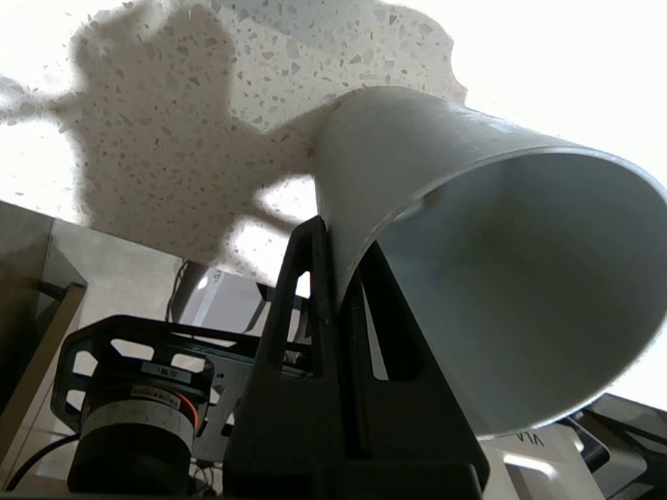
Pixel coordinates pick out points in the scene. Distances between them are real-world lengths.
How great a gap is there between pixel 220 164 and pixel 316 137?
0.145 ft

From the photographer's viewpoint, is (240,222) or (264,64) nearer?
(264,64)

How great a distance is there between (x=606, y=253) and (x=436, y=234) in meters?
0.07

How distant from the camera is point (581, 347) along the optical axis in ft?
0.47

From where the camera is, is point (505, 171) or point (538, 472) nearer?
point (505, 171)

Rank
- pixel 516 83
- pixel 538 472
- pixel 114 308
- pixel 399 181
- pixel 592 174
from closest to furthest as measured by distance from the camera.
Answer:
pixel 399 181, pixel 592 174, pixel 516 83, pixel 538 472, pixel 114 308

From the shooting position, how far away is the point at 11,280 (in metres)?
0.96

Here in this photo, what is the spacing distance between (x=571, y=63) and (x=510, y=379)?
0.14 m

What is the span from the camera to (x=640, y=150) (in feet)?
0.77

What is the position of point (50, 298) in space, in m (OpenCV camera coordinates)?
(-0.780, 0.133, 1.246)

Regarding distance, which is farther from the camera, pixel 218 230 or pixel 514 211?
pixel 218 230

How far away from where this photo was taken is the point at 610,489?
21.65 inches

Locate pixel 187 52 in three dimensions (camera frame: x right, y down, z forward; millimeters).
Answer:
(-57, -77, 183)

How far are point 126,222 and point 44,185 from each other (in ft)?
0.13

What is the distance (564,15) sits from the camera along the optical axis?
0.20m

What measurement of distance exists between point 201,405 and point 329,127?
28.4 centimetres

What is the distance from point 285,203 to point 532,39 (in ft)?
0.40

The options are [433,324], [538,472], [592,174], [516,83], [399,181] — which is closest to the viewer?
[399,181]

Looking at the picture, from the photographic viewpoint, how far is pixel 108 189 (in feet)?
0.69

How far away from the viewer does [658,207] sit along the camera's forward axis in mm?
117

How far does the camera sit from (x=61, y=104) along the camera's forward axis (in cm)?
18.7

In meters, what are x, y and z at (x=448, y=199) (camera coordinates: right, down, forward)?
(0.047, -0.021, 0.201)

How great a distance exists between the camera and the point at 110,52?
0.18 m
